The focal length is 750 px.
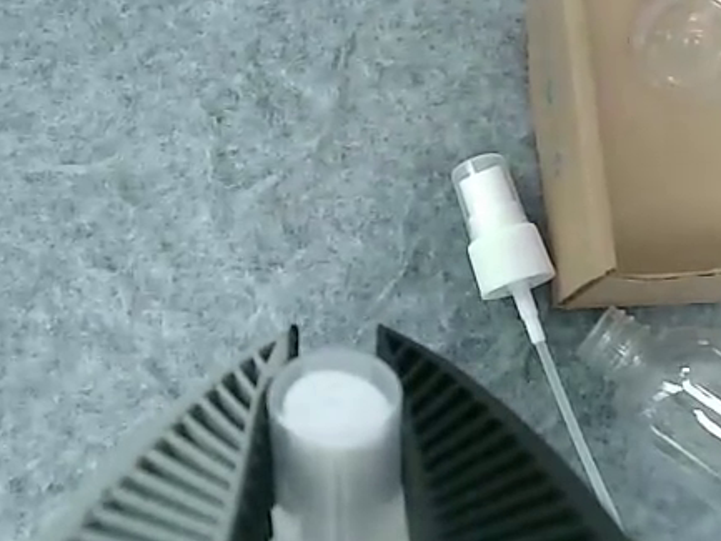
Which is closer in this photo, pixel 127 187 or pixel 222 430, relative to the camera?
pixel 222 430

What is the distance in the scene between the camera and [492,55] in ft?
0.86

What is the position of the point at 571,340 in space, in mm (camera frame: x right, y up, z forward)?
(66, -22, 231)

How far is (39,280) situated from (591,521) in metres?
0.20

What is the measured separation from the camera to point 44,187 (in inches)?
10.01

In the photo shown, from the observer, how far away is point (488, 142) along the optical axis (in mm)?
253

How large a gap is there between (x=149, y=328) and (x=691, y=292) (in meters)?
0.16

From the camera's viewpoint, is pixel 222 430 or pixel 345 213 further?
pixel 345 213

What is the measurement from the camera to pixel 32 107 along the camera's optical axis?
0.26 m

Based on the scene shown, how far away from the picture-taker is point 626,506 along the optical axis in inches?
8.50

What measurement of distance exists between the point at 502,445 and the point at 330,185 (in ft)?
0.52

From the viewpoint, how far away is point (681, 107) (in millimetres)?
252

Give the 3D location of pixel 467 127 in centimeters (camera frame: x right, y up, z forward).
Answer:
(3.6, 4.9, 25.4)

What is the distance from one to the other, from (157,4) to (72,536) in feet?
0.75

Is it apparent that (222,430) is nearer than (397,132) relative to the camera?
Yes

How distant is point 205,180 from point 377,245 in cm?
6.2

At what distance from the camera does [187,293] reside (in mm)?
241

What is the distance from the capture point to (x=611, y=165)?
248 millimetres

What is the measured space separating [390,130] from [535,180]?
52mm

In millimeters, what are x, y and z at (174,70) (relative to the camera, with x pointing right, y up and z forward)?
(-65, 70, 266)

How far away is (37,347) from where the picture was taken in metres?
0.24
